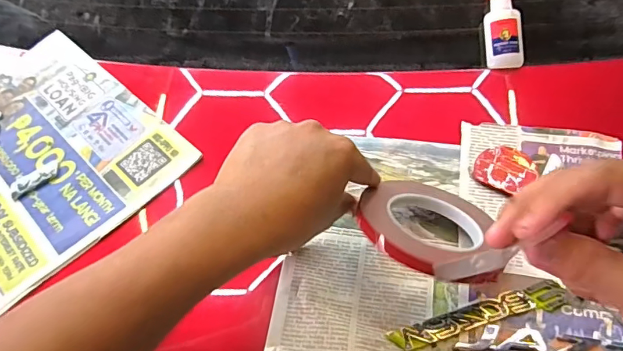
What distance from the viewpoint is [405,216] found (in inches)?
17.11

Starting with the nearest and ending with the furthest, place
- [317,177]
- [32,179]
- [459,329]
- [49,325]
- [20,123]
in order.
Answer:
[49,325], [317,177], [459,329], [32,179], [20,123]

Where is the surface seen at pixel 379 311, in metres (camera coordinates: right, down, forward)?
(0.057, 0.113, 0.375)

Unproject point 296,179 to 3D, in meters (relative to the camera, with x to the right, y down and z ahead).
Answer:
(-0.009, 0.003, 0.303)

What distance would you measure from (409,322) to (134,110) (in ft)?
1.264

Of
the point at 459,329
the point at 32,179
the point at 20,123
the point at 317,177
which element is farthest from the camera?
the point at 20,123

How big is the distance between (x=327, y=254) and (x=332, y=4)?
319 mm

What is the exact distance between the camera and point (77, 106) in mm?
553

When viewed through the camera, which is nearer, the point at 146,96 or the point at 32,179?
the point at 32,179

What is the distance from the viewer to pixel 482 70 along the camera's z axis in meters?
0.531

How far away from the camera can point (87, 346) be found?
0.253 m

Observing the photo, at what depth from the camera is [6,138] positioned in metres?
0.537

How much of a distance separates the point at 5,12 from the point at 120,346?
1.996 ft

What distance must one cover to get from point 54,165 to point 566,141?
1.764ft

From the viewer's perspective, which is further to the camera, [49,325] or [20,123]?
[20,123]

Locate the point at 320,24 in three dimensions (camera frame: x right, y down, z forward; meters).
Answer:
(0.012, -0.181, 0.567)

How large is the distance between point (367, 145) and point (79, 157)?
0.316 metres

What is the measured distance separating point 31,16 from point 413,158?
0.567 metres

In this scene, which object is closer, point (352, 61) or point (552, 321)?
point (552, 321)

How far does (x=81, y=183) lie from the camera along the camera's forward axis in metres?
0.488

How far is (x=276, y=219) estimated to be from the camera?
0.293 m

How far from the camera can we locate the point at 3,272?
43.1 centimetres

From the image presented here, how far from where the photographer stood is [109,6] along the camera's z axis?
621 millimetres
